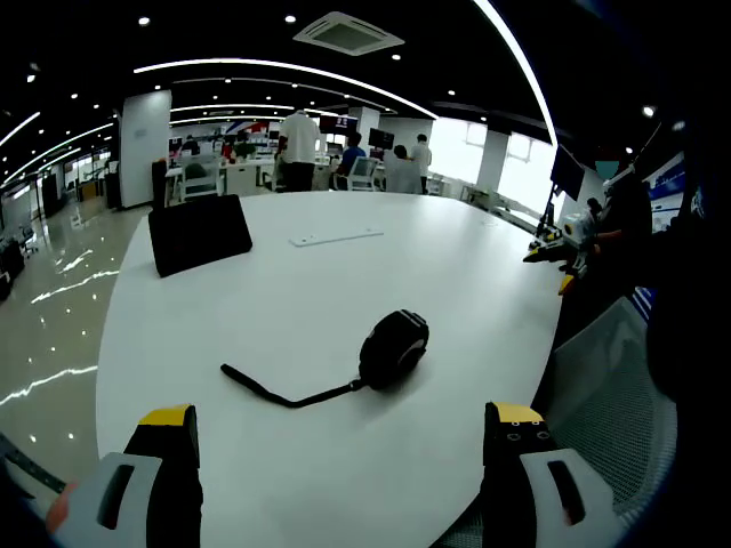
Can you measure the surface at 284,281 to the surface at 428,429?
34.4 cm.

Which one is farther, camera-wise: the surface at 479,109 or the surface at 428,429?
The surface at 479,109.

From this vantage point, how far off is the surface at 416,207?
122.4 cm.

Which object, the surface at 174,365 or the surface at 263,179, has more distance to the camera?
The surface at 263,179.

